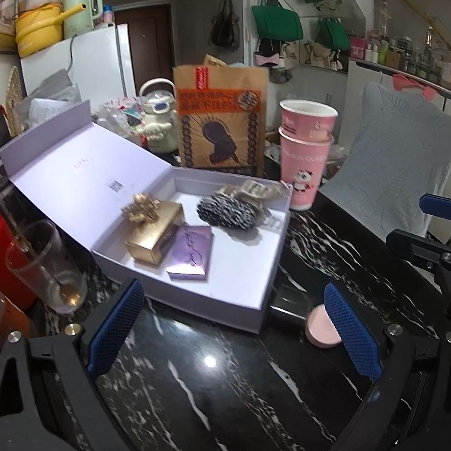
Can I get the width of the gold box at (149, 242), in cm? 4.9 cm.
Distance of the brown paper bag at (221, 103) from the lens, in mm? 352 mm.
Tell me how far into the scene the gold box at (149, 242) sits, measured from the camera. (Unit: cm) 29.7 cm.
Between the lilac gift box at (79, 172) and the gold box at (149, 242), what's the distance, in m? 0.179 m.
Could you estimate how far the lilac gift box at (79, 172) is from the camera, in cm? 32.2 cm.
